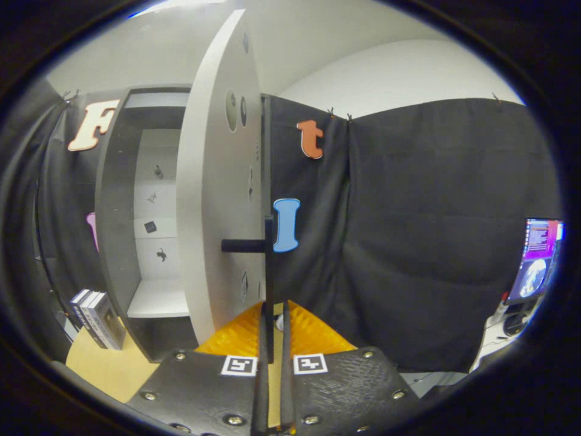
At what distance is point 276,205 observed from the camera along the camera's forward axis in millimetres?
1071

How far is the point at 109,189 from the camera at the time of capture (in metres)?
0.302

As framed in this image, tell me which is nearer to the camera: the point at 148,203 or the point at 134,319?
the point at 134,319

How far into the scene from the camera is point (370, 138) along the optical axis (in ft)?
3.882

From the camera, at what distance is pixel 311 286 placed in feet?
4.080

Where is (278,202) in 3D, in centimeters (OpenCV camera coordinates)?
(-6.4, -9.7, 107.8)

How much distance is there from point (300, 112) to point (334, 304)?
61.98 inches

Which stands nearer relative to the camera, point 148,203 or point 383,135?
point 148,203

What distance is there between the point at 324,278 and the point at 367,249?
37.1 centimetres

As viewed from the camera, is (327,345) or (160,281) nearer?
(327,345)

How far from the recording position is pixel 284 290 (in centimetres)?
114.3

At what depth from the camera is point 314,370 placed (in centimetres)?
5.4

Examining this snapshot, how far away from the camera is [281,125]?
1060 mm

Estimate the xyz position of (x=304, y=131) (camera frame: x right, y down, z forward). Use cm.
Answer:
(9.7, -62.3, 114.3)

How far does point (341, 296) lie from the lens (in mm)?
1320

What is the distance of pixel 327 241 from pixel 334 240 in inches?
2.43

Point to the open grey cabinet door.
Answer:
(219, 200)

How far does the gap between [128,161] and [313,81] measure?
2.632 m

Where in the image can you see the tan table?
(97,363)
